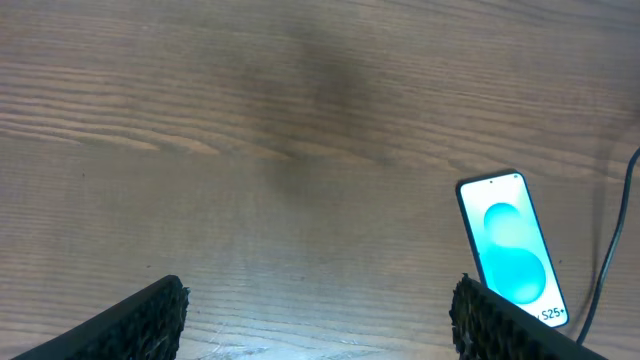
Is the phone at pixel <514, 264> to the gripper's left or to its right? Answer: right
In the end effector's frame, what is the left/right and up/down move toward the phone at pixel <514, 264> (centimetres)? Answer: 19.2 right / 14.4 down
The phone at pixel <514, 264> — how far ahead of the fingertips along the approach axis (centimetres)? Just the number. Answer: 18.2
